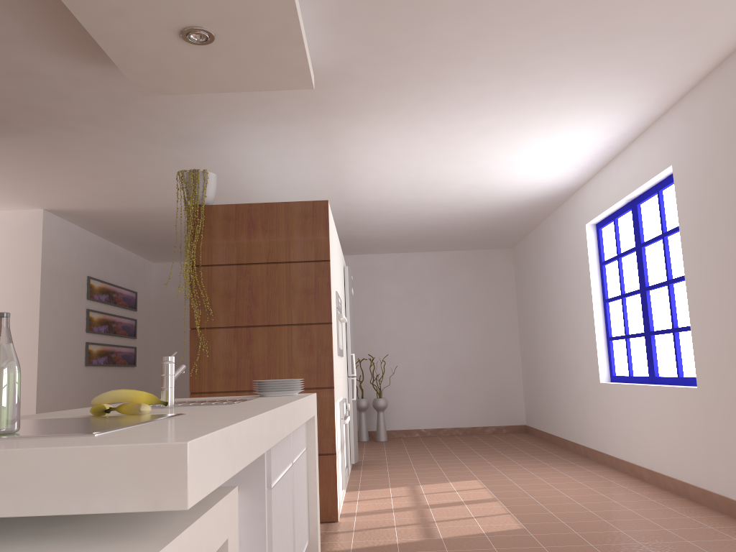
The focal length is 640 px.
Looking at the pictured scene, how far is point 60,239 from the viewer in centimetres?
621

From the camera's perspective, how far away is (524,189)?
19.3 feet

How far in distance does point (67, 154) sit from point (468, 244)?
17.3ft

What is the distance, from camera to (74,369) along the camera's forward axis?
640cm

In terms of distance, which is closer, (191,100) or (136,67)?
(136,67)

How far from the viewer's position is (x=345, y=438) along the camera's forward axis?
4892 millimetres

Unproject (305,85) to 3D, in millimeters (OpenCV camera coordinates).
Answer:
(-319, -981, 3275)

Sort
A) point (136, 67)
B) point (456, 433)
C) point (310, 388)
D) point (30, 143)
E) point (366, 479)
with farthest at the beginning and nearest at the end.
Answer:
1. point (456, 433)
2. point (366, 479)
3. point (30, 143)
4. point (310, 388)
5. point (136, 67)

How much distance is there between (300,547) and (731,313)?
2.63m

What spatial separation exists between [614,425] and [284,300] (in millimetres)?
3101

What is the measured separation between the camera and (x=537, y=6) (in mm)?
2893

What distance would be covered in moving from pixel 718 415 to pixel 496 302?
507 centimetres

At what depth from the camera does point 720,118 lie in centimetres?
356

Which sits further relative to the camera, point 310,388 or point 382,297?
point 382,297

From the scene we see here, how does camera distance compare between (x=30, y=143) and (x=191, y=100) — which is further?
(x=30, y=143)

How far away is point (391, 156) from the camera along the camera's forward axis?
484 centimetres

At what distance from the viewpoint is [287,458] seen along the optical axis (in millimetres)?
2294

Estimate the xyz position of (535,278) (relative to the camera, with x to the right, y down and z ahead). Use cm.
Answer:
(202, 3, 772)

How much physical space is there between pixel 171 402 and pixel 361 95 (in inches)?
89.8

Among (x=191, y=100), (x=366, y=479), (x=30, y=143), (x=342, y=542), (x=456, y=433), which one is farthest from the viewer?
(x=456, y=433)

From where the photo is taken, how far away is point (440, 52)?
10.8ft

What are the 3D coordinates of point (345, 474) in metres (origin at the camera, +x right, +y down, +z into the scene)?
(-0.16, 1.37, 4.43)

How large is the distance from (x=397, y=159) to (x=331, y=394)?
1946 millimetres
